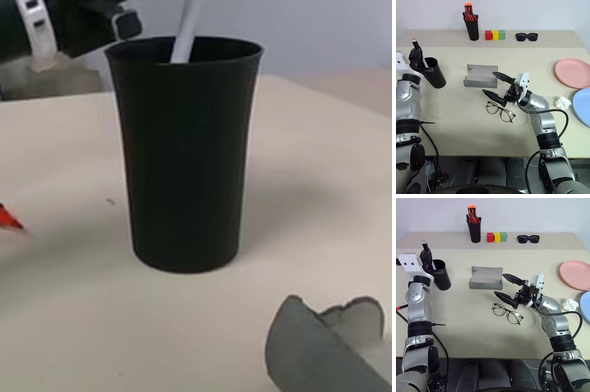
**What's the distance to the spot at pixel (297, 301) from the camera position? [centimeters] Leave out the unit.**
27.7

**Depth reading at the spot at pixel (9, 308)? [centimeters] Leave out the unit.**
34.2

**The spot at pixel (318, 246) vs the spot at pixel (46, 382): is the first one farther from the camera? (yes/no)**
Yes

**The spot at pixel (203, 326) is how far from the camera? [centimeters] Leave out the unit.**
33.2

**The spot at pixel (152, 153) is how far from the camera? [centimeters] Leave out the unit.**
34.9

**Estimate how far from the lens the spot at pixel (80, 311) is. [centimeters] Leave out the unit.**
34.2

